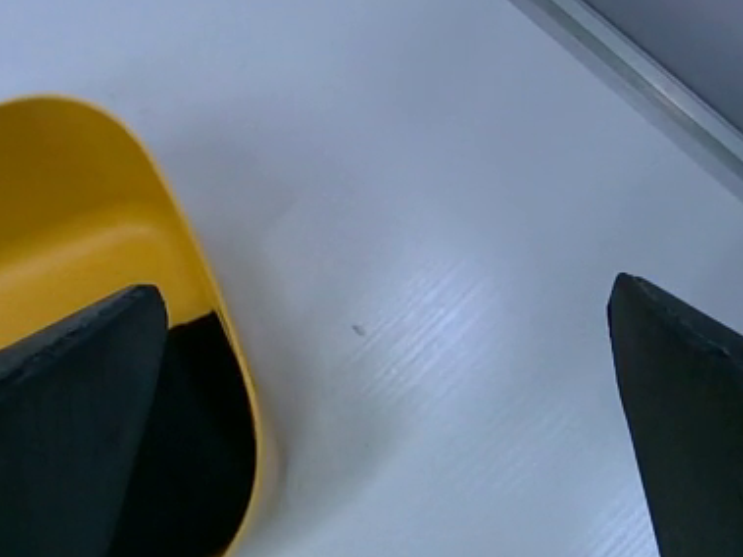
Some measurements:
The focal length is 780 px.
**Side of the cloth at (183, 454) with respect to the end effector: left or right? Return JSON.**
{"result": "left"}

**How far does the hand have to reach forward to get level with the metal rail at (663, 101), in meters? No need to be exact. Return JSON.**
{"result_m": 0.25}

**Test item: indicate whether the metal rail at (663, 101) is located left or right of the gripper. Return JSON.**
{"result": "right"}

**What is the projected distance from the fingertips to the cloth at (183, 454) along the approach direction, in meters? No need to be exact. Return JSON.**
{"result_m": 0.06}

